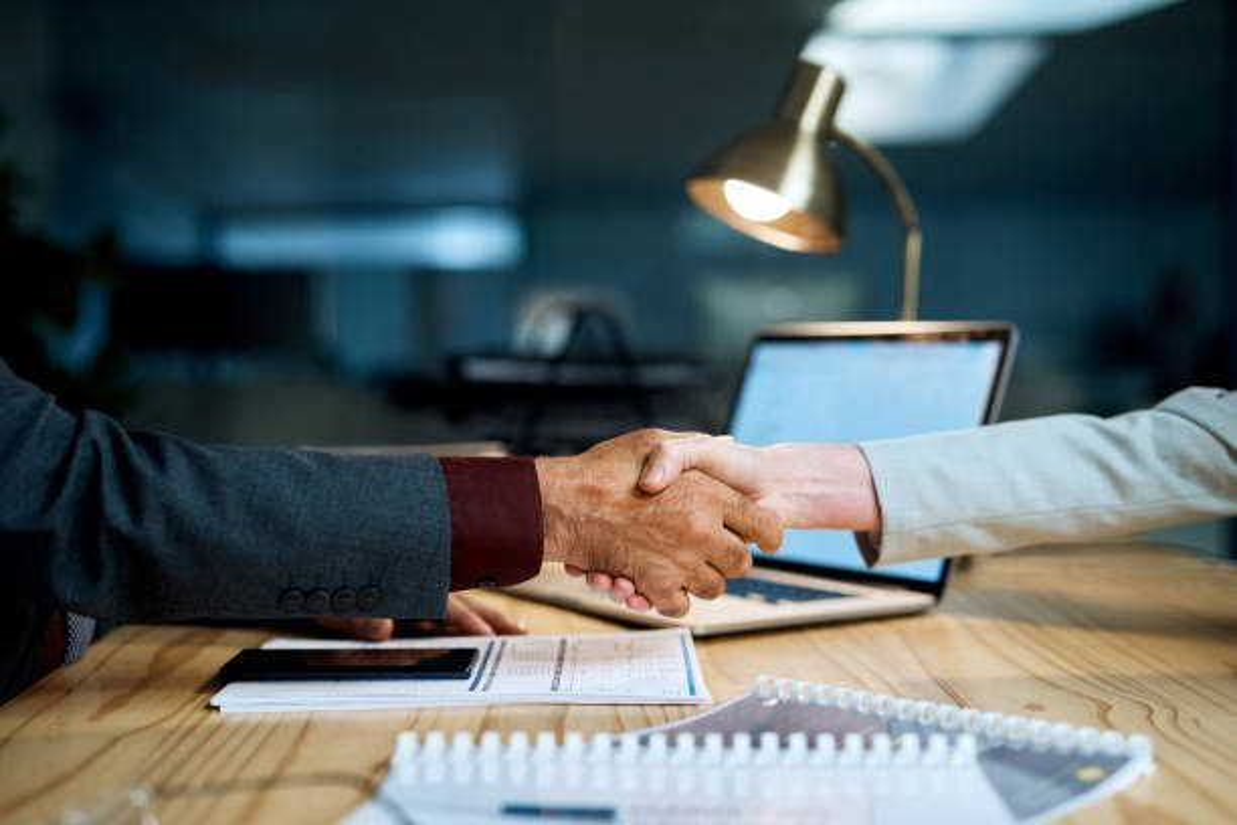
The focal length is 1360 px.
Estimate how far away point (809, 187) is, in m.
1.148
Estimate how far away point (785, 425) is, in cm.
115.3
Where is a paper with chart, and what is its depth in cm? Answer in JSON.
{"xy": [502, 674], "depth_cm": 81.7}
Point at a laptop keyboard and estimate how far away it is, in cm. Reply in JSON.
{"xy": [777, 591], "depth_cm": 100.8}
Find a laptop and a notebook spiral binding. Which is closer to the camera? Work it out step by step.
Laptop: pixel (833, 411), depth: about 111.8 cm
Notebook spiral binding: pixel (684, 751), depth: about 66.3 cm
Comparison: 66.3 < 111.8
Answer: notebook spiral binding
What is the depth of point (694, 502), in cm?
90.3
